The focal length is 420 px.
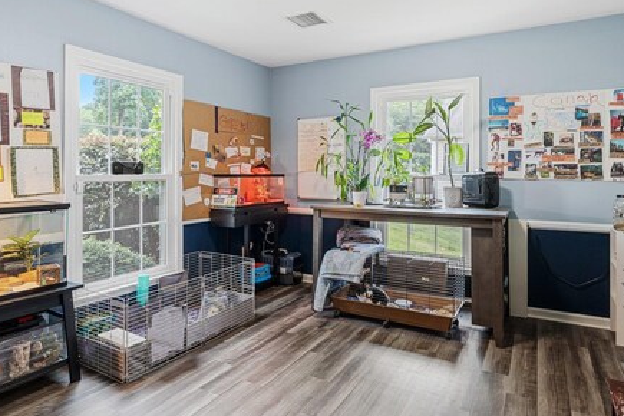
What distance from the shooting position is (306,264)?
480 centimetres

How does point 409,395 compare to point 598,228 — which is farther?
point 598,228

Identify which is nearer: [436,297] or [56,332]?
[56,332]

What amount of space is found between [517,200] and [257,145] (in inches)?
105

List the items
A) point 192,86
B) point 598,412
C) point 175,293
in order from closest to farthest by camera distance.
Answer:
1. point 598,412
2. point 175,293
3. point 192,86

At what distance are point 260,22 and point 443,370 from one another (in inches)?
114

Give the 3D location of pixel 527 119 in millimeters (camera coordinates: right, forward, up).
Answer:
(1820, 3560, 757)

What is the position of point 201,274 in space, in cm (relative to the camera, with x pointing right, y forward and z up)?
(-102, 389, -61)

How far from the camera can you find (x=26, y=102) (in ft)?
8.34

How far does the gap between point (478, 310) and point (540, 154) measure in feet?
4.69

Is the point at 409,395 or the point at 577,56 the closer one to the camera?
the point at 409,395

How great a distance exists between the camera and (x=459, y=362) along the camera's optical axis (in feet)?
9.26

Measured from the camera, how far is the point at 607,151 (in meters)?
3.33

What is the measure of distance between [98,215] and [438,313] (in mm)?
2667

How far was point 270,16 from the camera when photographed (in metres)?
3.24

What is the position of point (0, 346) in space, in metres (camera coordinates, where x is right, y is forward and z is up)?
(-1.66, 2.25, -0.73)

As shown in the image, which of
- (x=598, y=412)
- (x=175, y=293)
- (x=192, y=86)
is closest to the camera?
(x=598, y=412)

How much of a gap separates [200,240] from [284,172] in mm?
1347

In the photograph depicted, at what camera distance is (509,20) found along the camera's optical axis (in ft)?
11.0

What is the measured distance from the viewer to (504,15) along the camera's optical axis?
10.6 feet

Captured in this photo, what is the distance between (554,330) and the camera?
134 inches

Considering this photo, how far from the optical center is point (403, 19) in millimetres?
3315

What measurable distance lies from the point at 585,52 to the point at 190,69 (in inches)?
131
